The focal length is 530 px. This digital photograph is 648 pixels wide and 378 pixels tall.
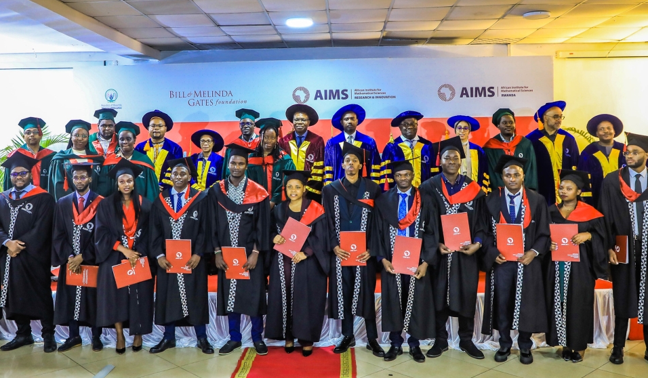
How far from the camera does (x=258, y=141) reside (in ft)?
18.7

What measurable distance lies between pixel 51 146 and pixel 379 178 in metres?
4.98

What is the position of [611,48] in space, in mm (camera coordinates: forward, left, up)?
(7643, -4091, 2000)

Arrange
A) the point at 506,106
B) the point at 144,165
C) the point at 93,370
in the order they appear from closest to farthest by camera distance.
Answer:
the point at 93,370, the point at 144,165, the point at 506,106

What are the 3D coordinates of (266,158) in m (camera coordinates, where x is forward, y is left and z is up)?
(5.47, 0.60, 0.31)

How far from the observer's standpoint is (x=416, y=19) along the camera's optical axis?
6.27 m

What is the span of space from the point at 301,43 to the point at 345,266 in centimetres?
407

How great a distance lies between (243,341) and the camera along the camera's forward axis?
4.50 metres

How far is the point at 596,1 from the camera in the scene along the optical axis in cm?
563

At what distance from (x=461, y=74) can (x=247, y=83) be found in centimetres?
274

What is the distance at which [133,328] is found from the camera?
162 inches

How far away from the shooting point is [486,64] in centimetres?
672

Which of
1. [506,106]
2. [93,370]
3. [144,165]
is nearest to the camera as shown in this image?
[93,370]

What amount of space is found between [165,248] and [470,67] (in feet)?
14.9

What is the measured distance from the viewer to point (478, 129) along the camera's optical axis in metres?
6.46

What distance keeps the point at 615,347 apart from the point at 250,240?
2.94 m

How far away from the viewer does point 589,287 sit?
3.97 meters

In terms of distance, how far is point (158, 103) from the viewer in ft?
22.6

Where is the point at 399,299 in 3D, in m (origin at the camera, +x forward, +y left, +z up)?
(4.04, -0.58, -0.85)

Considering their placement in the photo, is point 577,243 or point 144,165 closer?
point 577,243

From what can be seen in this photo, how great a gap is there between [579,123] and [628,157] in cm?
386

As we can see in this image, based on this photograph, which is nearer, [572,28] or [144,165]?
[144,165]
